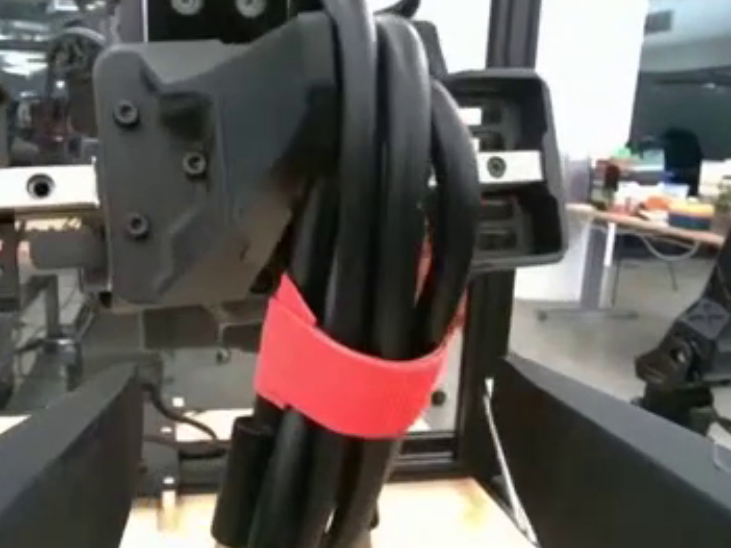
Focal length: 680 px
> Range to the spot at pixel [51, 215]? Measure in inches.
6.0 in.
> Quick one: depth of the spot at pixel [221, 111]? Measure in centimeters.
12.3 cm.
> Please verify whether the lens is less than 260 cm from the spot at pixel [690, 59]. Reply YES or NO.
NO.
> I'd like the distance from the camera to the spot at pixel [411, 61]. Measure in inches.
3.8 in.
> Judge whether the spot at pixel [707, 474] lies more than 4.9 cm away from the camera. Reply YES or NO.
YES.
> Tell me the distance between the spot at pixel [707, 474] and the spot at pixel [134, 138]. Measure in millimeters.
117 mm.
